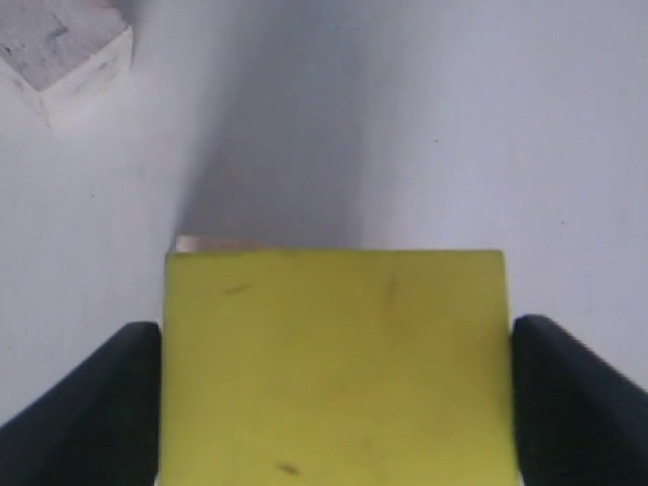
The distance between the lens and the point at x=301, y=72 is 29.0 cm.
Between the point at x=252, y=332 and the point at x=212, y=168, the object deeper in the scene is the point at x=212, y=168.
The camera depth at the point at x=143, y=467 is 10.8 cm.
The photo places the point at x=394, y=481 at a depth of 12.3 cm.
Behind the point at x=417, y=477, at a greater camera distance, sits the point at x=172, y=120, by 14.8 cm.
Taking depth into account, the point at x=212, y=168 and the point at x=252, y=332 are 16.0 cm apart.
